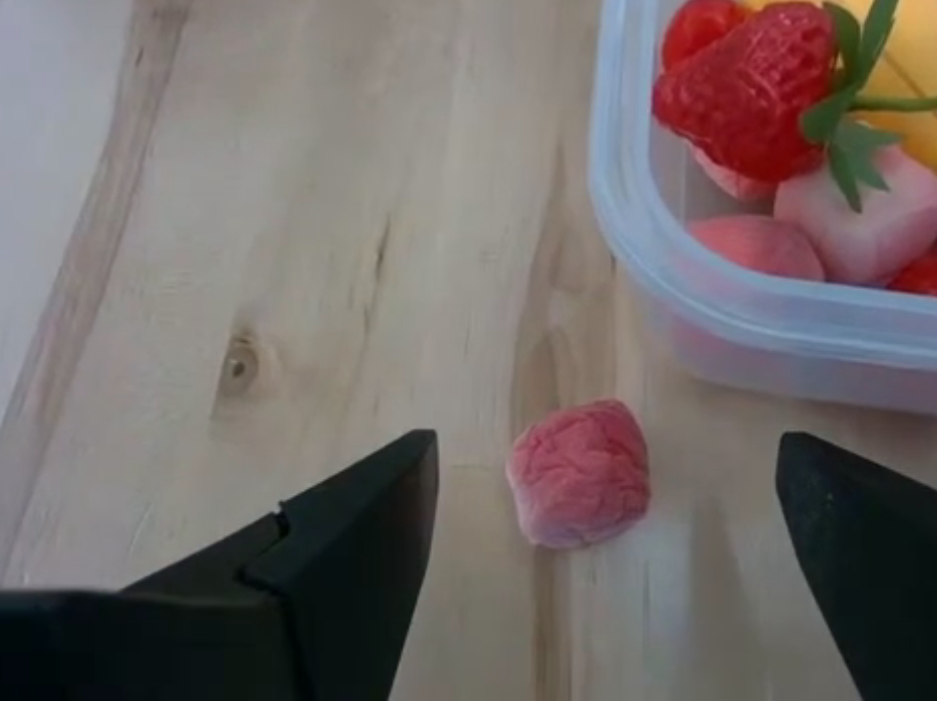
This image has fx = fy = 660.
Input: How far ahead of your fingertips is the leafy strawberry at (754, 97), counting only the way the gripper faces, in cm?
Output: Estimated 2.5 cm.
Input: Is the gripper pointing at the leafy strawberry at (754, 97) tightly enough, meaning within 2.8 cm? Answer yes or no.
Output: no
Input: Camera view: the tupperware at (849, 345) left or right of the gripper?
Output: I'd say right.
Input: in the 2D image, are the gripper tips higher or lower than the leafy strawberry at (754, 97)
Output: The gripper tips are lower in the 2D image.
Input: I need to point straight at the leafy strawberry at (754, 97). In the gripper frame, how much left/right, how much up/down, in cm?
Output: Move the gripper 2.5 cm right and 5.7 cm up.
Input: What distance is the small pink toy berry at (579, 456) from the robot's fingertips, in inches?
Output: 0.4 in from the fingertips.
